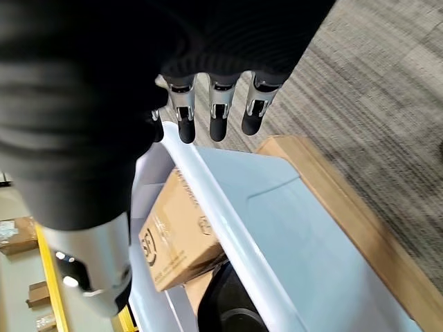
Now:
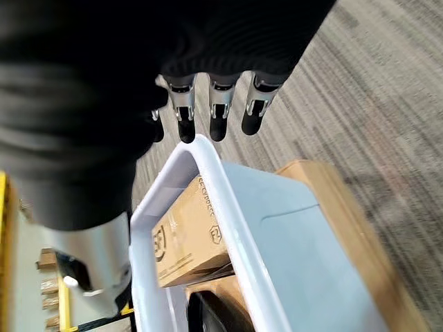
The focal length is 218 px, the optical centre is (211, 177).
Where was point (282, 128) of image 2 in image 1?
hidden
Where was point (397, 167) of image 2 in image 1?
[366, 125]
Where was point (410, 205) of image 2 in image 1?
[384, 159]
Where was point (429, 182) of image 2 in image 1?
[398, 133]
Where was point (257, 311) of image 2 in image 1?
[258, 290]
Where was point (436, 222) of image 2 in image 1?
[412, 170]
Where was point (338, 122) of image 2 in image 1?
[303, 93]
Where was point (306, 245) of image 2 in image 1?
[296, 216]
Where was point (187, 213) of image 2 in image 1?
[171, 210]
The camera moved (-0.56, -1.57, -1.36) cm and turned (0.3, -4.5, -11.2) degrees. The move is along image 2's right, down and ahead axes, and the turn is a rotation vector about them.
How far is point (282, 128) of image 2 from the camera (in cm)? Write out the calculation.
Same point in image 1: hidden, so can't triangulate
Depth by eye ≈ 61.7 cm
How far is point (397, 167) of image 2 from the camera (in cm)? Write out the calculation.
Same point in image 1: (366, 125)
Lens distortion: small
Corrected for the turn = (366, 125) rotated by (-0.3, 4.5, 11.2) degrees = (401, 158)
Disparity in y = 158 − 167 = -9 px, too small to triangulate
Depth by eye ≈ 43.5 cm
